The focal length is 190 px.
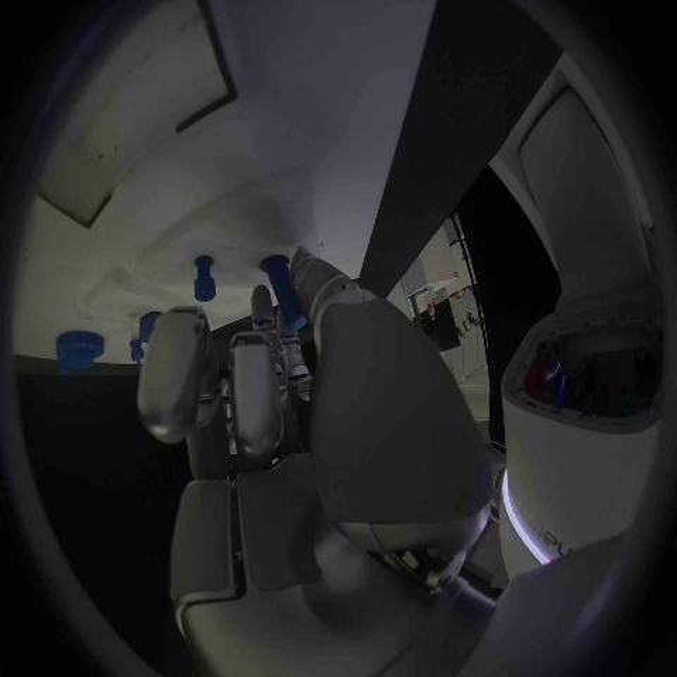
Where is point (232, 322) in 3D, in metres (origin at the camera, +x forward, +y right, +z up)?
(0.238, -0.140, 0.018)

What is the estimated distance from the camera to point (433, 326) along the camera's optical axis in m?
1.56

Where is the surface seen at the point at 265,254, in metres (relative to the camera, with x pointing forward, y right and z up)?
(0.121, -0.047, 0.046)

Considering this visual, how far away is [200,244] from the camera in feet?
0.28

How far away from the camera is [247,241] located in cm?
10.2

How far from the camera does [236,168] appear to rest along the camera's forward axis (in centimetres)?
6.2

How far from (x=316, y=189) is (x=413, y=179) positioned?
0.220 feet

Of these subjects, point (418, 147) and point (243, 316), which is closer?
point (418, 147)

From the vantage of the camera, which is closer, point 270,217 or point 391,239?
point 270,217

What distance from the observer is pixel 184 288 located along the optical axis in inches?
4.46

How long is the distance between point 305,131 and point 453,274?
5.917 ft

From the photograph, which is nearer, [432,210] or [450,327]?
[432,210]

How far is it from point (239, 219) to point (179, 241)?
0.116 feet

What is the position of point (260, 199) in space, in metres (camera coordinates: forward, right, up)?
(0.079, -0.036, 0.055)

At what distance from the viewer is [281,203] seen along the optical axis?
0.09m

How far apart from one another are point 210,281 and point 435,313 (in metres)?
1.74

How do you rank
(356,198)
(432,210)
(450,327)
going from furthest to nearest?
(450,327)
(432,210)
(356,198)

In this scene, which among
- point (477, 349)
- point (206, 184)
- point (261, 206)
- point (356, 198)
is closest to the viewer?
point (206, 184)

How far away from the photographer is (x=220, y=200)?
7.0cm

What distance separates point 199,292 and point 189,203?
4.2 centimetres

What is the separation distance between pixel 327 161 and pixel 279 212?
34mm

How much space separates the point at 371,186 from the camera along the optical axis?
10.2cm

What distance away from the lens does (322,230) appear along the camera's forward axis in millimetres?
127
